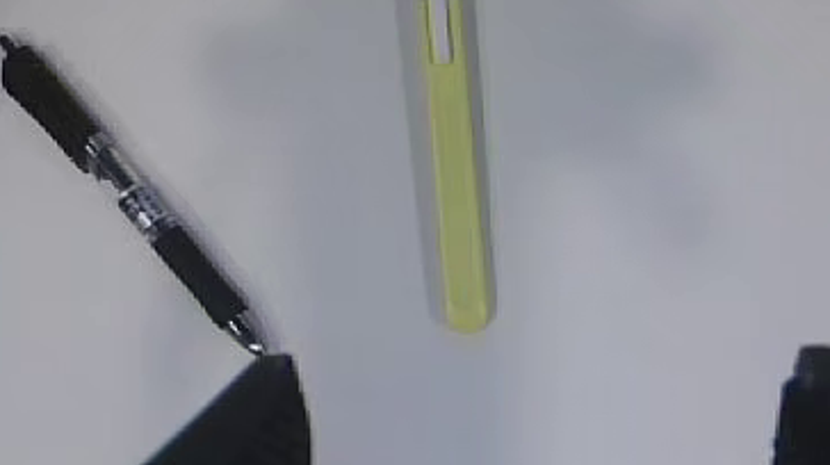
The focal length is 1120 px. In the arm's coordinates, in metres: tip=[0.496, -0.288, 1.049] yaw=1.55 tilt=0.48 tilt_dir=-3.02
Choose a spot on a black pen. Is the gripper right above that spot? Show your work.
Black pen: pixel (30, 78)
Where the gripper would land: (577, 260)
Offset right in the picture ≈ -0.189 m
Offset up in the picture ≈ 0.065 m
Picture right, in the arm's axes = (cos(yaw), sin(yaw)) = (cos(1.55), sin(1.55)) = (0.021, 1.000)
Picture up, in the arm's axes = (-sin(yaw), cos(yaw)) = (-1.000, 0.021)
Move = offset right × picture right + offset up × picture up = -0.189 × (0.021, 1.000) + 0.065 × (-1.000, 0.021) = (-0.069, -0.188) m
Target = tip + move = (0.496, -0.288) + (-0.069, -0.188) = (0.427, -0.476) m
Distance to move = √((-0.069)² + (-0.188)²) = 0.200 m
Lined up (within 0.02 m)? 0.200 ≥ 0.02, so no
